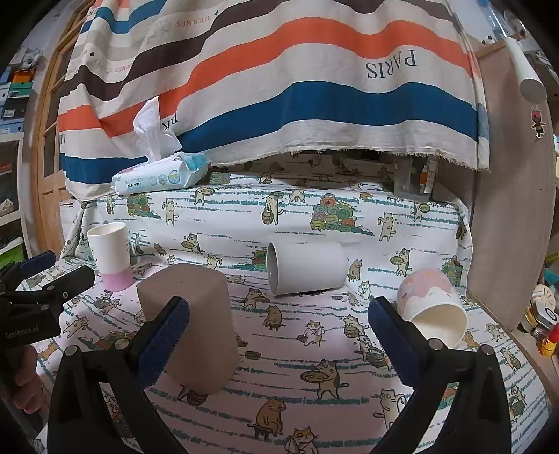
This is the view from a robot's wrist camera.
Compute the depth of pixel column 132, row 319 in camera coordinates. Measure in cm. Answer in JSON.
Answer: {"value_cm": 22.9}
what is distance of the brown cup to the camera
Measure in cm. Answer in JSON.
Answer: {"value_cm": 13.2}
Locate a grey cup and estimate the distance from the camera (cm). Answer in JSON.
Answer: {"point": [306, 268], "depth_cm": 29.1}
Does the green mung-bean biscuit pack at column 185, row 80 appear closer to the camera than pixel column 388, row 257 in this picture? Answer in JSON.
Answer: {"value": null}
